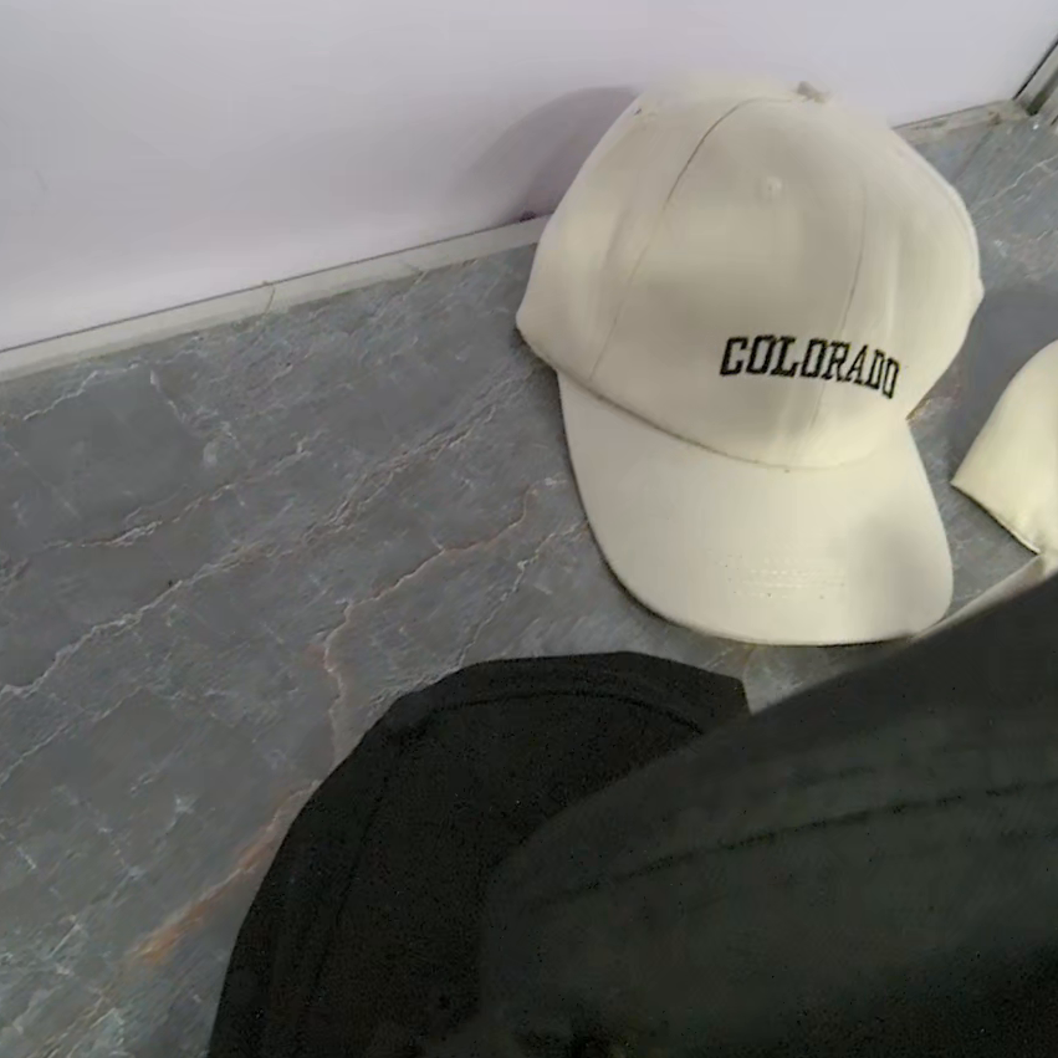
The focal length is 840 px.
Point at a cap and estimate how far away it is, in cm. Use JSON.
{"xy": [756, 287], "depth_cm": 32.2}
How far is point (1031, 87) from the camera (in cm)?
61.4
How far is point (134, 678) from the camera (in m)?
0.268
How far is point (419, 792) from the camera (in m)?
0.219
